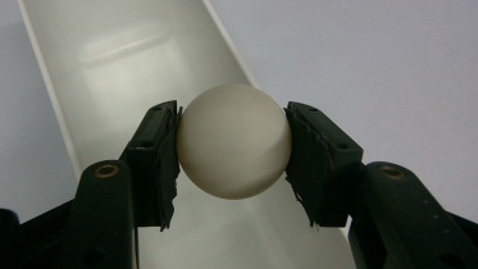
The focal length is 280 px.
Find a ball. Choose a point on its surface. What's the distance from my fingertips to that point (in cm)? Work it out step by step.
Where the fingertips would meet: at (230, 133), depth ≈ 11.4 cm
Ball: at (233, 137), depth ≈ 8.4 cm
Forward = object depth − fingertip depth = 8.4 − 11.4 = -3.0 cm
Right of the fingertips ≈ -0.1 cm
Down from the fingertips ≈ -0.1 cm
Distance = √(forward² + right² + down²) = √((-3.0)² + (-0.1)² + (-0.1)²) = 3.0 cm
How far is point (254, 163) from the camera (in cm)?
8.3
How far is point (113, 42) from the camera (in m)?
0.25
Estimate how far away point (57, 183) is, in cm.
21.1
